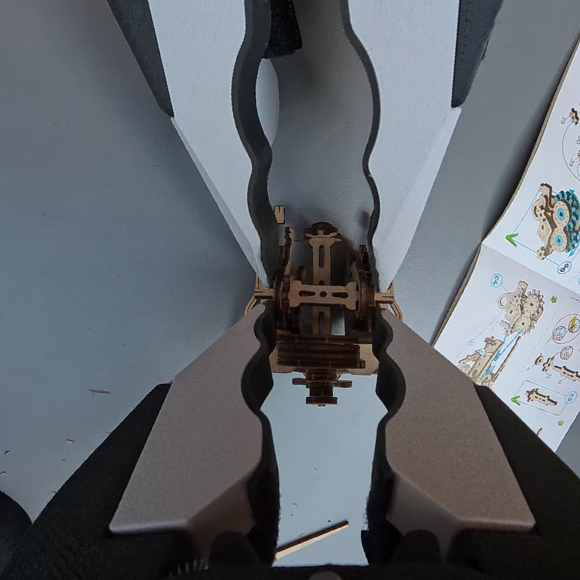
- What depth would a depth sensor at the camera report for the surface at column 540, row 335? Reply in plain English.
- Depth: 22.1 cm.
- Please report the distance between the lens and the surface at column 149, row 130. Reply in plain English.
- It's about 17.5 cm away.
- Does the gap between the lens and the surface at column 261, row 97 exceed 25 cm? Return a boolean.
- false
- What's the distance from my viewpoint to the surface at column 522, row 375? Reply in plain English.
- The camera is 22.6 cm from the surface at column 522, row 375.
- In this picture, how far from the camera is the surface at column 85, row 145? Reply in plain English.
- I'd estimate 17.3 cm.
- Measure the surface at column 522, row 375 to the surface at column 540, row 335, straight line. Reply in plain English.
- 2.9 cm
